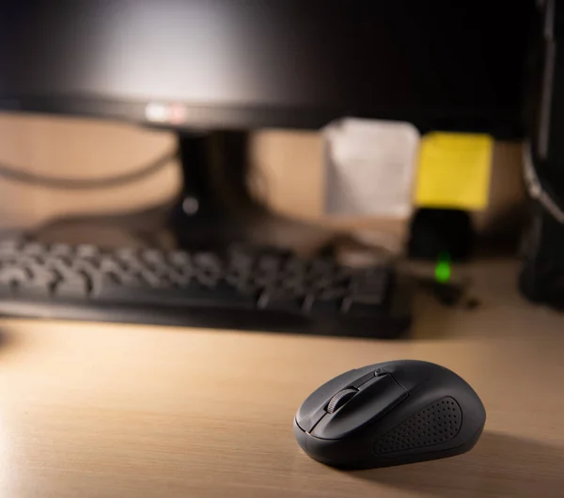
What's the depth of the yellow sticky note at (454, 171) in this frame, in millimetres? A rough figure will do. Format: JSON
Answer: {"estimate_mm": 988}
Which sits further from the lens, the textured grip on mouse at (424, 428) or the monitor stand at (197, 208)? Format: JSON
Answer: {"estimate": "monitor stand"}
What is the true length of the black computer mouse at (390, 416), not its size in pixels, in millimetres? A rough figure will do. Format: JSON
Answer: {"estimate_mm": 106}
Does the yellow sticky note at (454, 171) measure wider than 52 mm across? Format: JSON
Answer: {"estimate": true}
How long is the monitor stand at (197, 208) physically, in millimetres? A rough figure will do. Format: JSON
Answer: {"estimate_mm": 266}
Report the point-to-point distance between the textured grip on mouse at (424, 428) and the yellow sticky note at (454, 171). Answer in millimetres. A rough figure will do. Format: JSON
Answer: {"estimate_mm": 388}
how long the textured grip on mouse at (424, 428) in real life
Answer in millimetres. A rough figure will do. Format: JSON
Answer: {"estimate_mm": 54}
Hey, how wide's the black computer mouse at (390, 416), in millimetres? A rough figure will do. Format: JSON
Answer: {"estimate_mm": 56}
